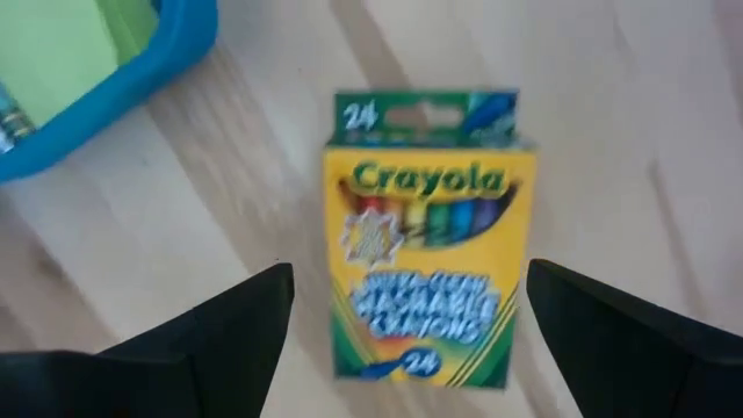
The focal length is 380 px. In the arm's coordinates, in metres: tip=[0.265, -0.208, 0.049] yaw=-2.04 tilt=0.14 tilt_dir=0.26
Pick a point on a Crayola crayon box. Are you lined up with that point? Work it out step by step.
Crayola crayon box: at (424, 237)
Spot straight below the gripper: (410, 258)
Gap right in the picture: about 0.004 m
Gap up in the picture: about 0.007 m
Picture right, in the arm's axes = (cos(yaw), sin(yaw)) = (cos(-2.04), sin(-2.04)) = (-0.452, -0.892)
Picture up, in the arm's axes = (-sin(yaw), cos(yaw)) = (0.892, -0.452)
Move = gap right * picture right + gap up * picture up = 0.004 * (-0.452, -0.892) + 0.007 * (0.892, -0.452) = (0.004, -0.007) m
Target = tip + move = (0.265, -0.208) + (0.004, -0.007) = (0.269, -0.215) m
Length of the move = sqrt(0.004^2 + (-0.007)^2) = 0.008 m
Lined up (within 0.02 m)? 0.008 < 0.02, so yes
